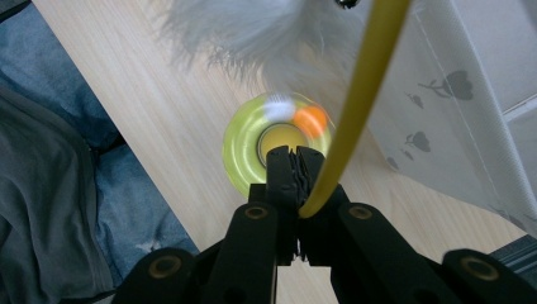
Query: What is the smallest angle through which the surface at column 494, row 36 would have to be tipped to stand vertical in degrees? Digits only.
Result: 90
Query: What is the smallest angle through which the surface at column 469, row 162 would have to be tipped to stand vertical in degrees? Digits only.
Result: 2
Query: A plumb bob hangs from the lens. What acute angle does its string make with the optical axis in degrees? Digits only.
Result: 8
